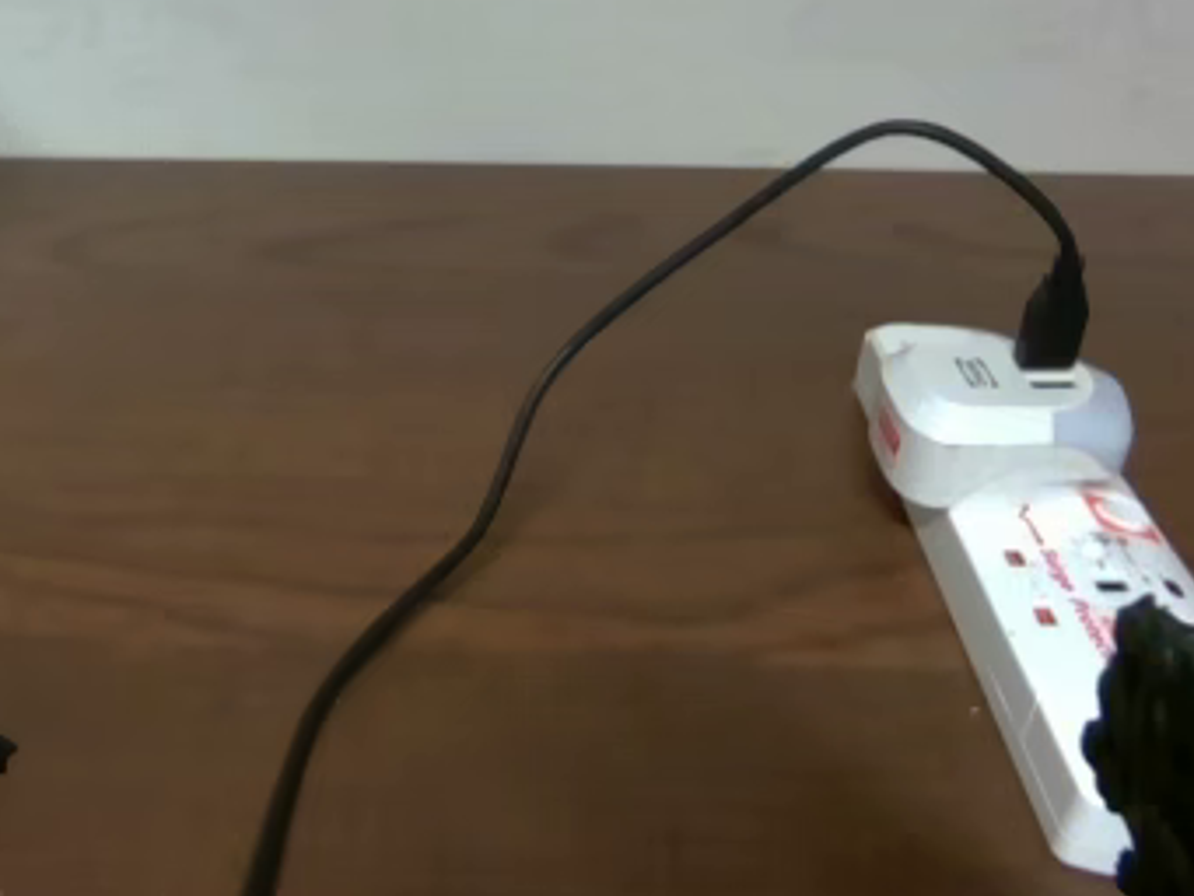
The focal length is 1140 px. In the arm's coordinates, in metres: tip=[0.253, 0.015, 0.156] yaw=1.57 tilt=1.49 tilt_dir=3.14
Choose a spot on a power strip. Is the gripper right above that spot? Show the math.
Power strip: at (1003, 442)
Where the gripper would land: below the picture
Offset right in the picture ≈ 0.146 m
Offset up in the picture ≈ 0.201 m
Picture right, in the arm's axes = (cos(yaw), sin(yaw)) = (cos(1.57), sin(1.57)) = (0.001, 1.000)
Picture up, in the arm's axes = (-sin(yaw), cos(yaw)) = (-1.000, 0.001)
Move = offset right × picture right + offset up × picture up = 0.146 × (0.001, 1.000) + 0.201 × (-1.000, 0.001) = (-0.201, 0.146) m
Target = tip + move = (0.253, 0.015) + (-0.201, 0.146) = (0.052, 0.161) m
Distance to move = √((-0.201)² + 0.146²) = 0.248 m
Lined up (within 0.02 m)? 0.248 ≥ 0.02, so no
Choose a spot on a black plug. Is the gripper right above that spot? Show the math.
Black plug: at (1048, 341)
Where the gripper would land: below the picture
Offset right in the picture ≈ 0.164 m
Offset up in the picture ≈ 0.224 m
Picture right, in the arm's axes = (cos(yaw), sin(yaw)) = (cos(1.57), sin(1.57)) = (0.001, 1.000)
Picture up, in the arm's axes = (-sin(yaw), cos(yaw)) = (-1.000, 0.001)
Move = offset right × picture right + offset up × picture up = 0.164 × (0.001, 1.000) + 0.224 × (-1.000, 0.001) = (-0.224, 0.164) m
Target = tip + move = (0.253, 0.015) + (-0.224, 0.164) = (0.029, 0.179) m
Distance to move = √((-0.224)² + 0.164²) = 0.278 m
Lined up (within 0.02 m)? 0.278 ≥ 0.02, so no
